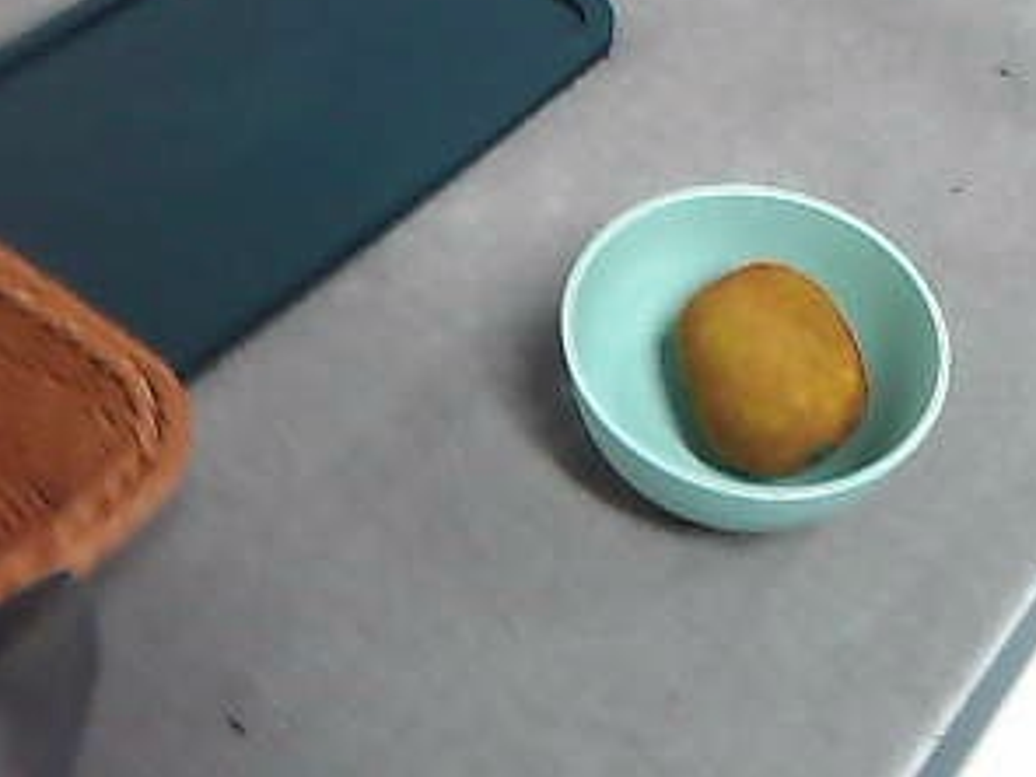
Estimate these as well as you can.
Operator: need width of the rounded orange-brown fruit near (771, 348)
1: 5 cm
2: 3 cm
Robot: 1: 5 cm
